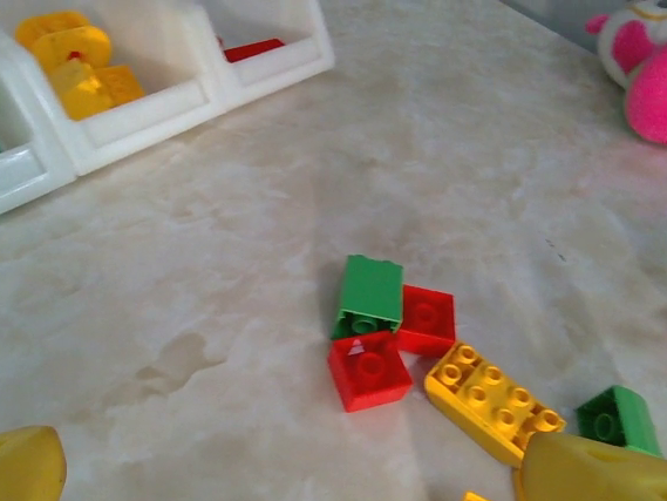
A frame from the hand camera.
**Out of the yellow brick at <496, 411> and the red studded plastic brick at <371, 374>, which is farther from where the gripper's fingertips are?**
yellow brick

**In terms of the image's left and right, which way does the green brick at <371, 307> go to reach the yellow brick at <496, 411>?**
right

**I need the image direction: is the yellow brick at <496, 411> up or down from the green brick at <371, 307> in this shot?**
down

